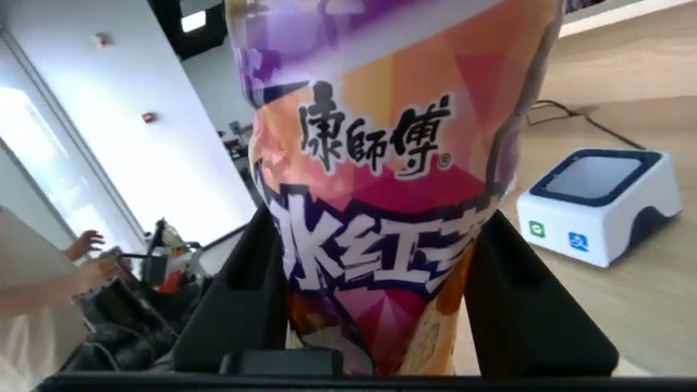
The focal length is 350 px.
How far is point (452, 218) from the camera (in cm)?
7.0
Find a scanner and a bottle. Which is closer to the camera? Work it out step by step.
Scanner: at (594, 207), depth ≈ 31.3 cm
Bottle: at (380, 186), depth ≈ 6.4 cm
Compare the depths: 6.4 < 31.3
Answer: bottle
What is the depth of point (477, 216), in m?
0.072
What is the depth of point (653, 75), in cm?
57.8
